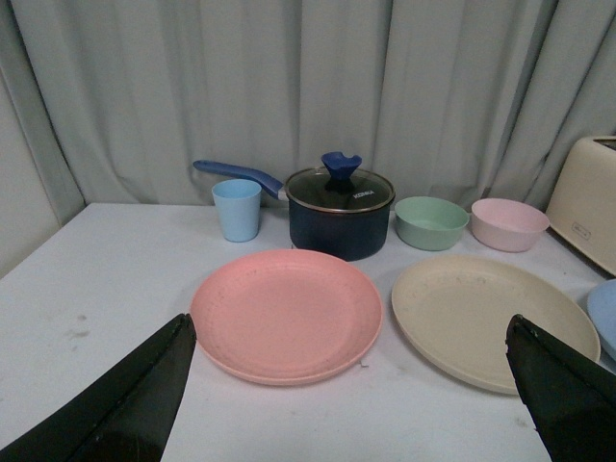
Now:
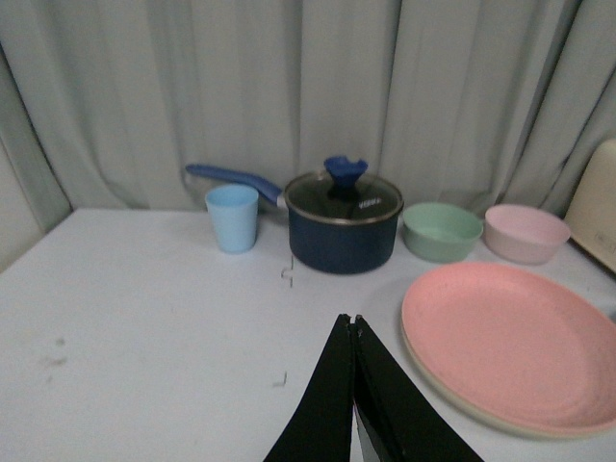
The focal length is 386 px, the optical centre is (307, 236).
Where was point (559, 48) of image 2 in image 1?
[536, 54]
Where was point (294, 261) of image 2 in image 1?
[293, 249]
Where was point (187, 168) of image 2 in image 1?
[194, 164]
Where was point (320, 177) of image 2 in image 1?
[318, 172]
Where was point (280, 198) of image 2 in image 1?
[281, 191]
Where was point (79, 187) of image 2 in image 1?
[93, 182]
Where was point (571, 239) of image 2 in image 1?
[550, 228]
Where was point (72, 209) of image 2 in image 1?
[86, 204]
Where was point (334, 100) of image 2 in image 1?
[331, 101]
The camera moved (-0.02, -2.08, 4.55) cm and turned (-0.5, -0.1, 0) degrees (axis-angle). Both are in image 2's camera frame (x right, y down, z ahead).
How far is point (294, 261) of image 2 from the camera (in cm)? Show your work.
Same point in image 1: (293, 249)
Lens distortion: small
Without the rotation = (293, 249) rotated by (0.5, 0.1, 0) degrees = (294, 246)
Parallax in y = 246 - 261 = -15 px
Pixels from centre = 246 - 236 = 10 px
Depth = (focal length * move down - pixels from centre * move ahead) / parallax = (386 * (-2.08) - 10 * 4.55) / (-15) = (-802.88 - 45.5) / (-15) = -848.38 / (-15) = 56.6 cm
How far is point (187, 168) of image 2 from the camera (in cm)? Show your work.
Same point in image 1: (194, 164)
Lens distortion: small
Without the rotation = (194, 164) rotated by (0.5, 0.1, 0) degrees = (195, 161)
Parallax in x = 195 - 187 = 8 px, too small to triangulate
Estimated depth: about 60.4 cm
